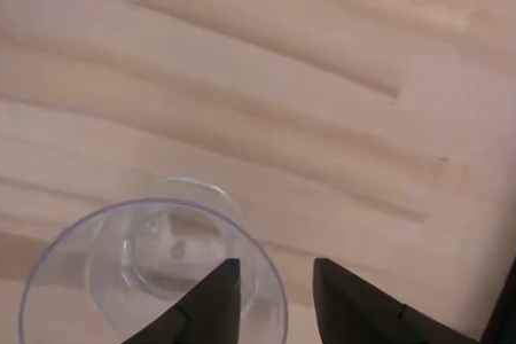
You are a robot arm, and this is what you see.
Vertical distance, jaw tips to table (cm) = 8.3
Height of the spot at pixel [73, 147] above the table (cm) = 0.0
